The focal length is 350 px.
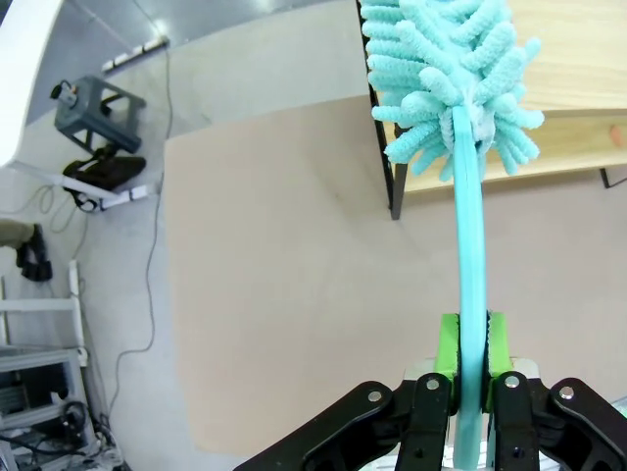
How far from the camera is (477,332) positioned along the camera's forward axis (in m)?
0.12

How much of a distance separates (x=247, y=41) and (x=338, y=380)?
1.84 metres

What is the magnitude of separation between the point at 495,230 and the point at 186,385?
1.928ft

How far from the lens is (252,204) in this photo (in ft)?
1.92

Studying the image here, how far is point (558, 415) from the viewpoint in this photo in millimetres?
81

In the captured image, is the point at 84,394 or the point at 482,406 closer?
the point at 482,406

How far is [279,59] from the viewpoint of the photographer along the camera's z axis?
164.9cm

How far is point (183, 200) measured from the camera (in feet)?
2.00

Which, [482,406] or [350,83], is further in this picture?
[350,83]

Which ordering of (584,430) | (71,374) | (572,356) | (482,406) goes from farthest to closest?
(71,374)
(572,356)
(482,406)
(584,430)

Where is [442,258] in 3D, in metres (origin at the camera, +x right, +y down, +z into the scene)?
(0.189, 0.008, 0.527)

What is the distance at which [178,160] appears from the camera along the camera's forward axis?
62.1 cm

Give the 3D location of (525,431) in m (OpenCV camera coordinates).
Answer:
(0.054, 0.047, 0.075)

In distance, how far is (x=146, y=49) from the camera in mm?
1802

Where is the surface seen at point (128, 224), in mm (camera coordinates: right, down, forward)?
(-1052, -159, 1743)

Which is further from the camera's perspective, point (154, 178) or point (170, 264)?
point (154, 178)

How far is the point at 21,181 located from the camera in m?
1.97

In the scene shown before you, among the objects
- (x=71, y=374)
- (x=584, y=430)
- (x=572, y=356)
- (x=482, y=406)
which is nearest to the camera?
(x=584, y=430)

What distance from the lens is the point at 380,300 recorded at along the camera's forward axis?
53.7 cm

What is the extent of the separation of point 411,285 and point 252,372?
296mm

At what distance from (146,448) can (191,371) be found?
1579 millimetres

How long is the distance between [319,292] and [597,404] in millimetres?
485

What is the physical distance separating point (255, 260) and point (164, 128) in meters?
1.53
